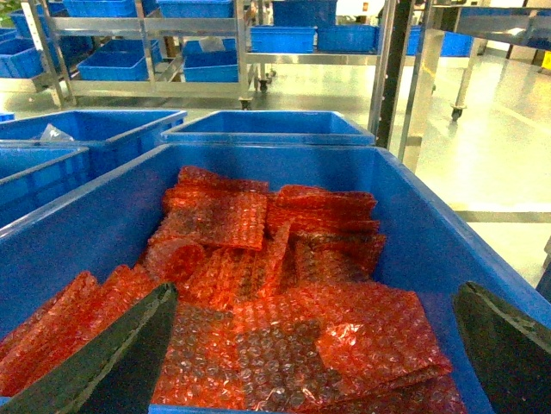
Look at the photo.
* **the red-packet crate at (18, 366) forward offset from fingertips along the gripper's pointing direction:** 0.060 meters
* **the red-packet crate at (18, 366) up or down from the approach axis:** down
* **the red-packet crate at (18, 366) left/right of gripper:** left
